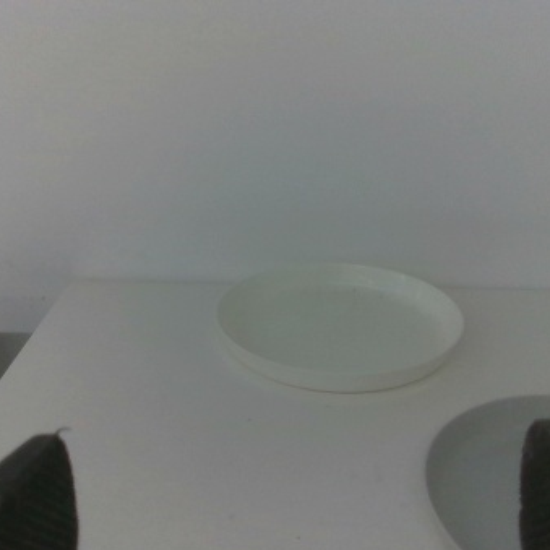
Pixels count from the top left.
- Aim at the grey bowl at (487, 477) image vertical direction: Down.
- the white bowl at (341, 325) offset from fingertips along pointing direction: 416 mm.
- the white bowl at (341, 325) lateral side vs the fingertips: Right.
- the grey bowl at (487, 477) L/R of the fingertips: Right.
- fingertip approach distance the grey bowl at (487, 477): 235 mm.
